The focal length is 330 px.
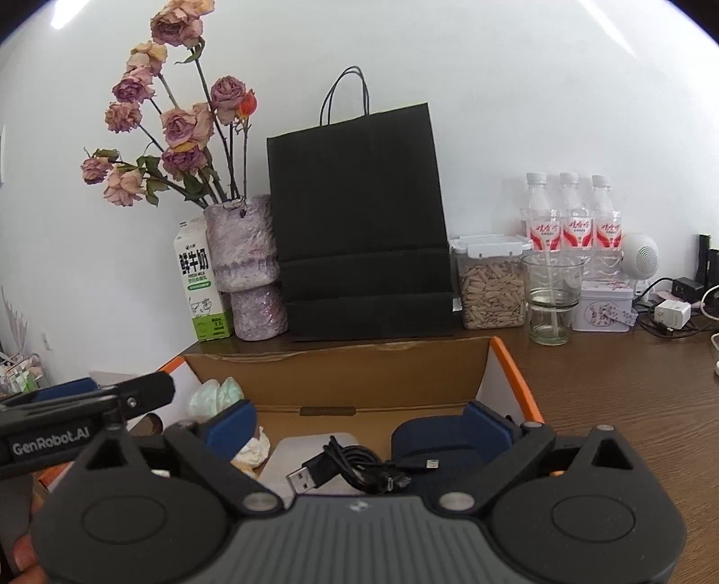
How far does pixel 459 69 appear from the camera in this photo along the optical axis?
41.7 centimetres

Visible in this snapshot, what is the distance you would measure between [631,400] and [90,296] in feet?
4.151

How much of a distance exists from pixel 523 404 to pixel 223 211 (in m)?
0.480

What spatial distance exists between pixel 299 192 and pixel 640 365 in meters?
0.514

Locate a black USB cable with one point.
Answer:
(355, 467)

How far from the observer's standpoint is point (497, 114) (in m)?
0.433

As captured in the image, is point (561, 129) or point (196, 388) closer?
point (196, 388)

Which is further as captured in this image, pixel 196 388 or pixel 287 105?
pixel 287 105

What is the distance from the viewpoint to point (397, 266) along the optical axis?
45.5cm

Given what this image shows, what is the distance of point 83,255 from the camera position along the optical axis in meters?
0.751

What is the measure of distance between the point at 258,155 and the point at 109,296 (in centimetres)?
63.2

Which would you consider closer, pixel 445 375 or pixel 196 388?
pixel 445 375

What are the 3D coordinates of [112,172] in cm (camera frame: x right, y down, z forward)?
(-39.3, -24.0, 37.9)

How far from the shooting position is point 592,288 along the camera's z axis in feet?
1.257

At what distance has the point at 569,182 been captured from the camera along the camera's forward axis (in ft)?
1.380

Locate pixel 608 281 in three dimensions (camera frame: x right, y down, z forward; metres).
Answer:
(0.373, -0.064, 0.399)

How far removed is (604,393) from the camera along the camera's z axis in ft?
0.878

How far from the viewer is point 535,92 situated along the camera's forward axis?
39.9cm
